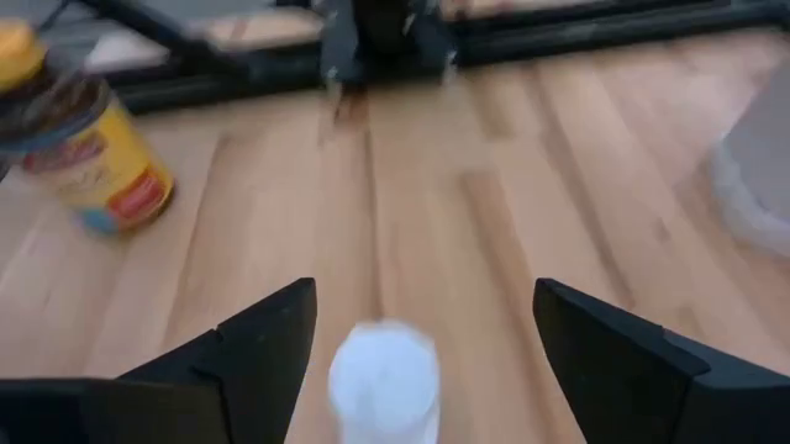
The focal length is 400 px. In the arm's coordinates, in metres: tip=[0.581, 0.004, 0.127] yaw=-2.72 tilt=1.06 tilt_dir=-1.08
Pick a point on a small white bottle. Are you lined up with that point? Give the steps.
Small white bottle: pixel (385, 364)
Where the gripper would land if it went straight down: (434, 352)
Error right in the picture ≈ -0.017 m
Error up in the picture ≈ -0.004 m
Picture right, in the arm's axes = (cos(yaw), sin(yaw)) = (cos(-2.72), sin(-2.72)) = (-0.912, -0.409)
Picture up, in the arm's axes = (-sin(yaw), cos(yaw)) = (0.409, -0.912)
Move = error right × picture right + error up × picture up = -0.017 × (-0.912, -0.409) + (-0.004) × (0.409, -0.912) = (0.014, 0.011) m
New position = tip + move = (0.581, 0.004) + (0.014, 0.011) = (0.595, 0.015) m
Length of the move = √(0.014² + 0.011²) = 0.018 m
Lined up (within 0.02 m)? 0.018 < 0.02, so yes
